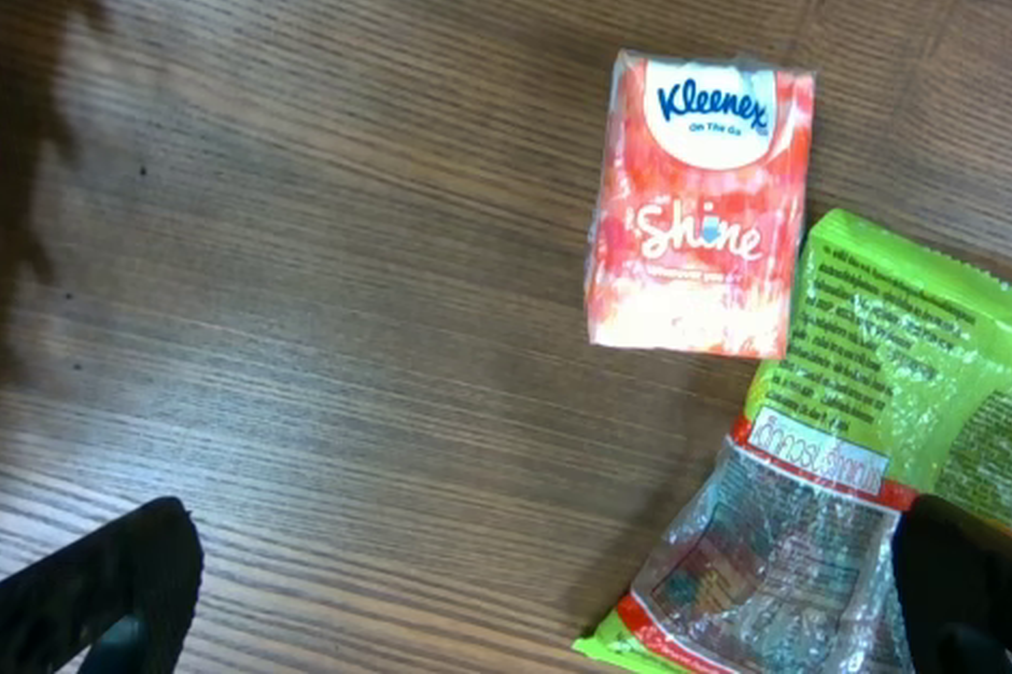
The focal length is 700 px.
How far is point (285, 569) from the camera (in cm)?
23.3
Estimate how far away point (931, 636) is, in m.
0.086
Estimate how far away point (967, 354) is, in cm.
20.4
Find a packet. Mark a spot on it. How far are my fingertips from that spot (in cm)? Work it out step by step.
Where the fingertips would meet: pixel (543, 536), depth ≈ 9.5 cm
Packet: pixel (709, 123), depth ≈ 17.0 cm
Ahead = object depth − fingertip depth = 17.0 − 9.5 = 7.5 cm
Right of the fingertips ≈ 4.0 cm
Down from the fingertips ≈ -7.4 cm
Total distance = √(ahead² + right² + down²) = √(7.5² + 4.0² + (-7.4)²) = 11.3 cm
